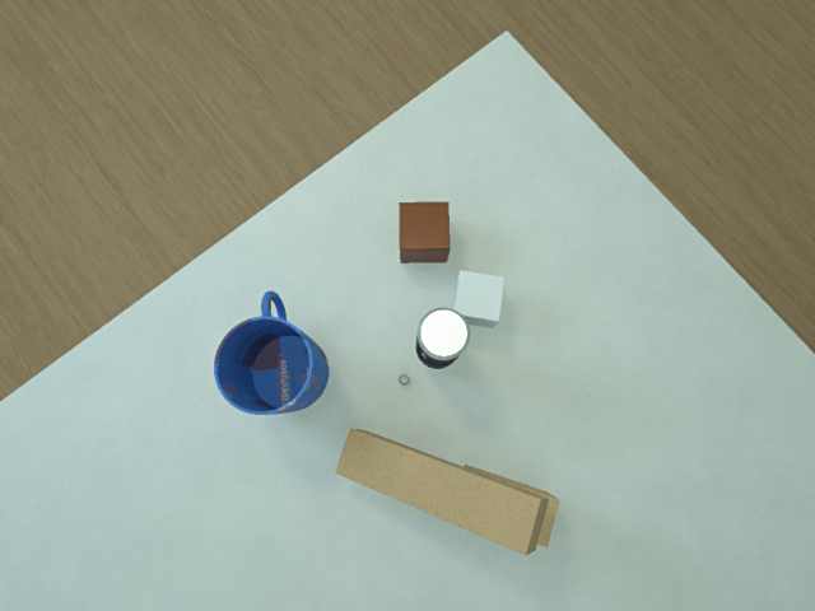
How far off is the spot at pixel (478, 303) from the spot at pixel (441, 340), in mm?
108

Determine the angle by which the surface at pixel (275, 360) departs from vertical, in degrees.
90

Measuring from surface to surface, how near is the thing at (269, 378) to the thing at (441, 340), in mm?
107

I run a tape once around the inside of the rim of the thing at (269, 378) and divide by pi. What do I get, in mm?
93

